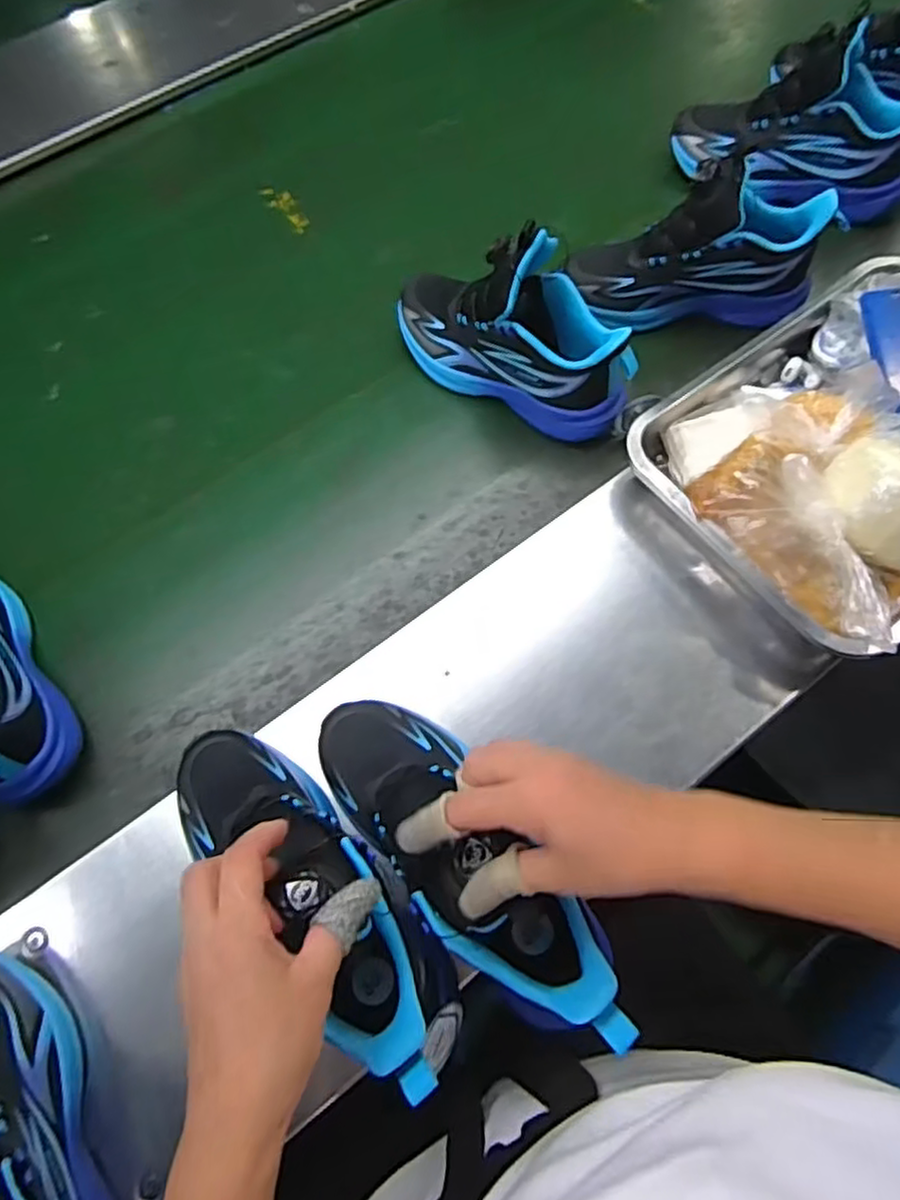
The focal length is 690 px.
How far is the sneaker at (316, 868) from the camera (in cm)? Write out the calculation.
Edges: (189, 745), (437, 1086)
Actual size across the line of sight ≈ 26.2 cm
Apparent size = √((437 - 189)² + (1086 - 745)²) = 422 px
Depth = focal length · actual size / apparent size = 690 · 26.2 / 422 = 42.8 cm
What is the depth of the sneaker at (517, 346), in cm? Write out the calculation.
Edges: (438, 275), (575, 443)
Actual size across the line of sight ≈ 19.8 cm
Apparent size = √((575 - 438)² + (443 - 275)²) = 217 px
Depth = focal length · actual size / apparent size = 690 · 19.8 / 217 = 63.0 cm
